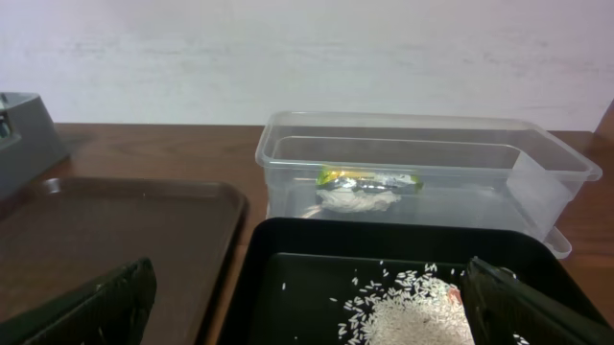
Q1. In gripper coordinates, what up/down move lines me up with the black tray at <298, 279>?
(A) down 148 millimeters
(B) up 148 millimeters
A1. (A) down 148 millimeters

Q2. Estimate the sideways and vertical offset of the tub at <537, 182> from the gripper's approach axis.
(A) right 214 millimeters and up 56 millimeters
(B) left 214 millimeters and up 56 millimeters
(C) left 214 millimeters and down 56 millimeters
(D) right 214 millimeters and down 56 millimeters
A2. (D) right 214 millimeters and down 56 millimeters

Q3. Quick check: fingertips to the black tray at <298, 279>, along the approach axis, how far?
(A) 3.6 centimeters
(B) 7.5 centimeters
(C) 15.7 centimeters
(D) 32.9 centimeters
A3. (C) 15.7 centimeters

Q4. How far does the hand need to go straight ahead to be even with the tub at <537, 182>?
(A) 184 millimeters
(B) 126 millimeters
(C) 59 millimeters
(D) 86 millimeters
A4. (A) 184 millimeters

